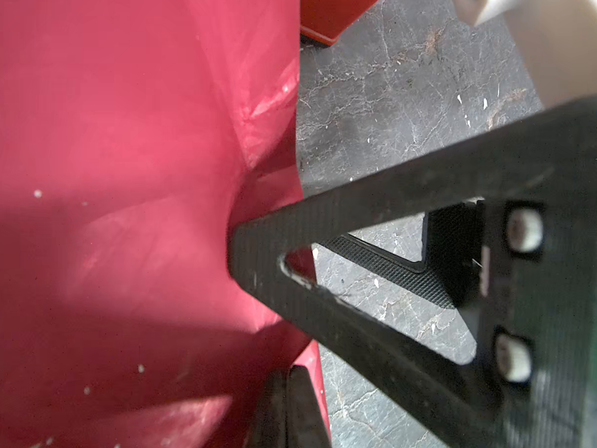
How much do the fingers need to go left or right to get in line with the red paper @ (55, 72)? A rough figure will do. 39 millimeters to the left
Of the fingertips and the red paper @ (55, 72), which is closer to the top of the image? the red paper @ (55, 72)
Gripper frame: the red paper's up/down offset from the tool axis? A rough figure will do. 81 millimeters up
